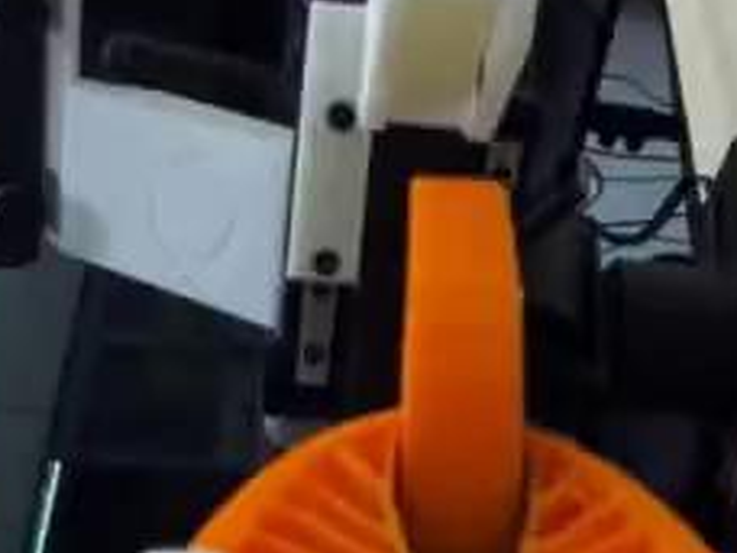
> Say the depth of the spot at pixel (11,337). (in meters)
3.34 m.
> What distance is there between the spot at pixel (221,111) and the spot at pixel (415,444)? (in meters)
0.21 m.
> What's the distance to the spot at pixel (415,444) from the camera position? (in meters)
0.17 m.
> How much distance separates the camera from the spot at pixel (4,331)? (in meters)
3.35 m.
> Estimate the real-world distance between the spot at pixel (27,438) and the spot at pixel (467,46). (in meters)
3.08 m.
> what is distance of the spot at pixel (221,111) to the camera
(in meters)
0.36 m.
